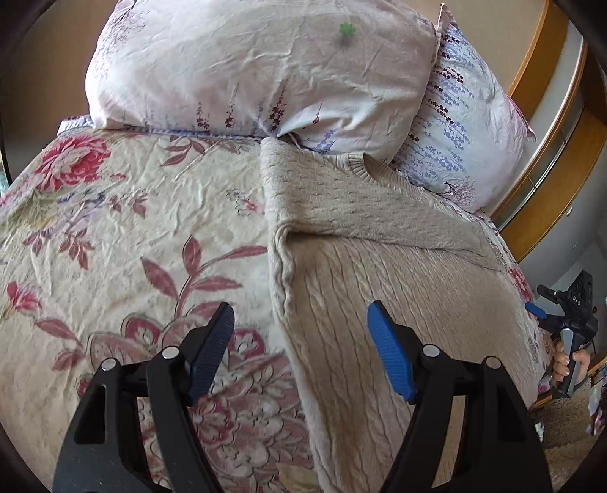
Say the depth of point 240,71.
8.2 inches.
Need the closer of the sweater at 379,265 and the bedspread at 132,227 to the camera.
The bedspread.
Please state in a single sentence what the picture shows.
The picture shows a knitted garment spread on a floral-patterned bed, viewed from above a black gripper with blue-padded fingers.
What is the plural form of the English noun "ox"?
Oxen
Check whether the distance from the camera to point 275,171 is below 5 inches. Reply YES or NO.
NO.
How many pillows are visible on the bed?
Two pillows are visible.
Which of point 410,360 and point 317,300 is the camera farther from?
Point 317,300.
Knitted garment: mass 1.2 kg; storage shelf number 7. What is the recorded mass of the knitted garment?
1.2 kg
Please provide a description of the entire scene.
A beige cable-knit sweater lies partly folded on a bed covered with a floral sheet, with patterned pillows behind it. Two black gripper fingers with blue pads extend into view from the bottom. At the right, a hand holds another black gripper device.
